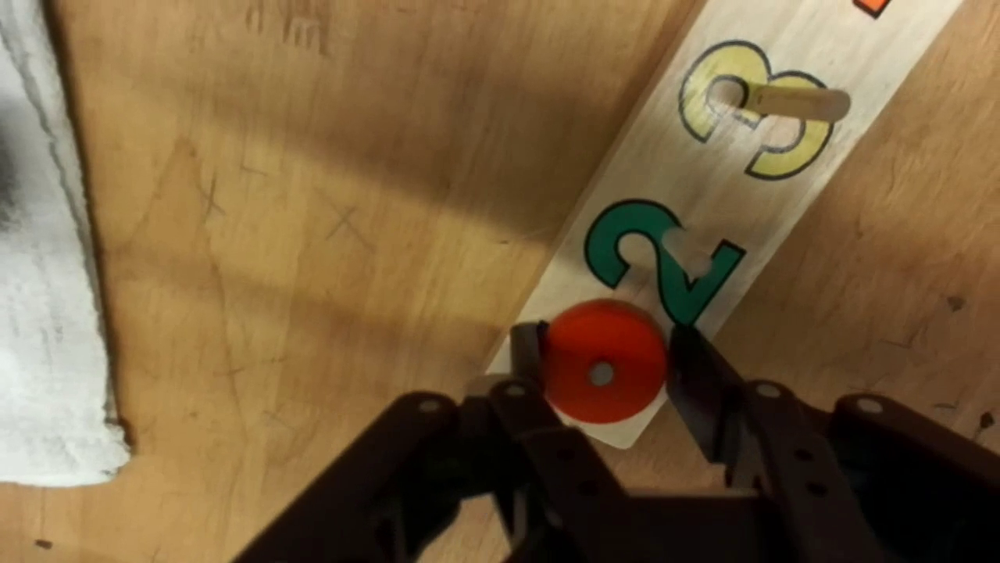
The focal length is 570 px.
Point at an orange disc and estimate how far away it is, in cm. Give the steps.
Position in the image: (605, 349)
Opposite edges: (604, 299), (604, 423)
Size in the image = 423 - 299 = 124 px
Real size: about 3.6 cm
Depth = focal length * real size / size in the image = 570 * 3.6 / 124 = 16.5 cm
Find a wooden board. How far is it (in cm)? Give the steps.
Position in the image: (716, 170)
Opposite edges: (648, 92), (806, 208)
Size in the image = sqrt((806 - 648)^2 + (208 - 92)^2) = 196 px
Real size: about 5.7 cm
Depth = focal length * real size / size in the image = 570 * 5.7 / 196 = 16.6 cm
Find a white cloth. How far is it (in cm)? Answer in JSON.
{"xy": [64, 450], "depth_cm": 18.8}
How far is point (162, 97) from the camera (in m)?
0.157
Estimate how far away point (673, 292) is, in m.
0.172
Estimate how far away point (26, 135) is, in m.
0.151
